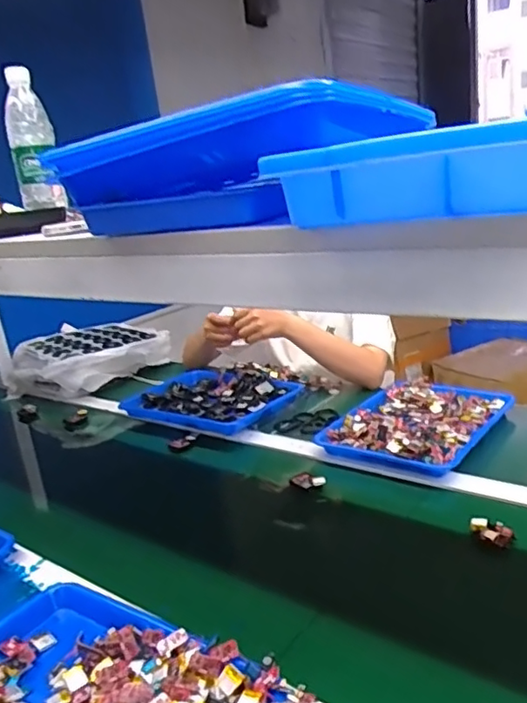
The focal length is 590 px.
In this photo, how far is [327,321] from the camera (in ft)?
4.356

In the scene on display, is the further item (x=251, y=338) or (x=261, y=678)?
(x=251, y=338)

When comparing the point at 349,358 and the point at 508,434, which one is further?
the point at 349,358

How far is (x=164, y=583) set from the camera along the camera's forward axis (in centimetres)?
123.4

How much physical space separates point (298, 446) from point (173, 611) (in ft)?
1.691

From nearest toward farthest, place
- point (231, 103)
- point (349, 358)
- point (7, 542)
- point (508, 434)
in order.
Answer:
point (231, 103), point (7, 542), point (508, 434), point (349, 358)

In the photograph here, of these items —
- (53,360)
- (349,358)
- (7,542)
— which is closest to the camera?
(7,542)

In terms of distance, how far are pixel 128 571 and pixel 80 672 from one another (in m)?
0.663

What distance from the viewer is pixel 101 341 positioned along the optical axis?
1437 mm

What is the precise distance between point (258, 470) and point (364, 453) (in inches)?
15.21

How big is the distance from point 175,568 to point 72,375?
0.472 m

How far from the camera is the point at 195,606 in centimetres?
125.5

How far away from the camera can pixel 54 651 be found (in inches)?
23.48

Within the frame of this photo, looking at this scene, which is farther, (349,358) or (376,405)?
(349,358)

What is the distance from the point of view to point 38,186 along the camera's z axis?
2.865 feet

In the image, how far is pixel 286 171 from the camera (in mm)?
334

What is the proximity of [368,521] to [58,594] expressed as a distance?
95.1 centimetres

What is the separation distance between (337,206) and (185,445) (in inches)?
30.31

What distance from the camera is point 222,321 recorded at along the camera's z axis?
1206 millimetres

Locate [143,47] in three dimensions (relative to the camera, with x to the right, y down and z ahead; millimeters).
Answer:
(-445, -1131, 2267)

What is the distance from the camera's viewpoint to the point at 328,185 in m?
0.327

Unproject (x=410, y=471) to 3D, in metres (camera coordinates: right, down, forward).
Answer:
(0.217, 0.177, 0.852)

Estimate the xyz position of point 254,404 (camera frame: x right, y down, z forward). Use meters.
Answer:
(-0.016, 0.102, 1.126)
